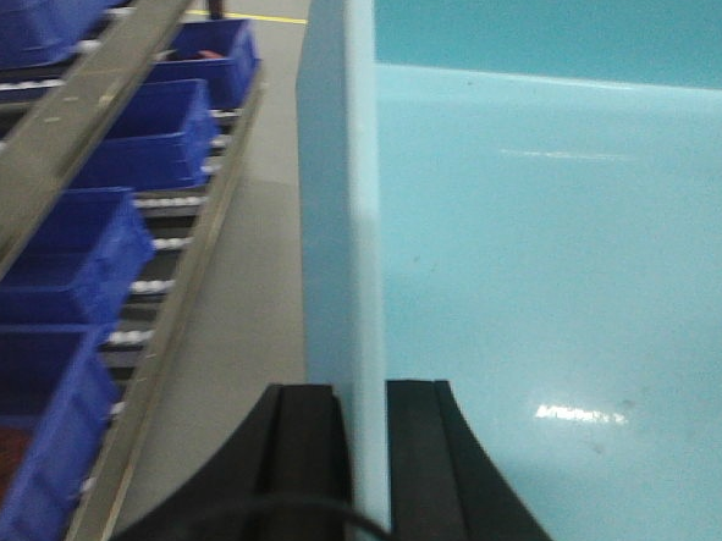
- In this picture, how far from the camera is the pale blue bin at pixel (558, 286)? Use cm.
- Estimated at 22.5 centimetres.
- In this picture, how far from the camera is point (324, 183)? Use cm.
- Estimated at 16.0 centimetres.
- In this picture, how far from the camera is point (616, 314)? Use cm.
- Estimated at 22.3 centimetres.
